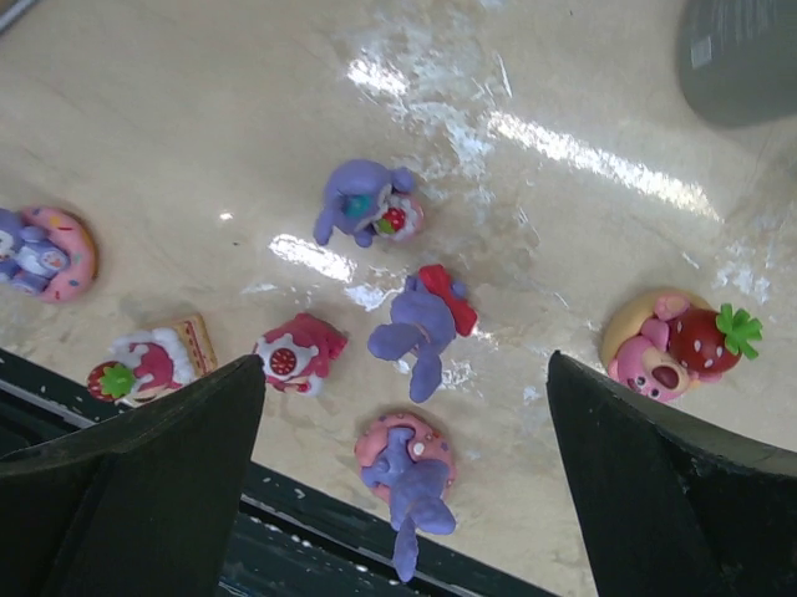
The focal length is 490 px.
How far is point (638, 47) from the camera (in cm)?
23.8
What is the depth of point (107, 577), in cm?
7.3
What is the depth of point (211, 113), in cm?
28.2
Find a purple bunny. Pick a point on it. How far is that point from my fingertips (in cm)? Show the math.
Where the fingertips would meet: pixel (403, 365), depth ≈ 14.9 cm
Purple bunny: pixel (31, 260), depth ≈ 29.5 cm
Forward = object depth - fingertip depth = 29.5 - 14.9 = 14.6 cm
Right of the fingertips ≈ -22.8 cm
Down from the fingertips ≈ -4.6 cm
Distance = √(forward² + right² + down²) = √(14.6² + (-22.8)² + (-4.6)²) = 27.5 cm
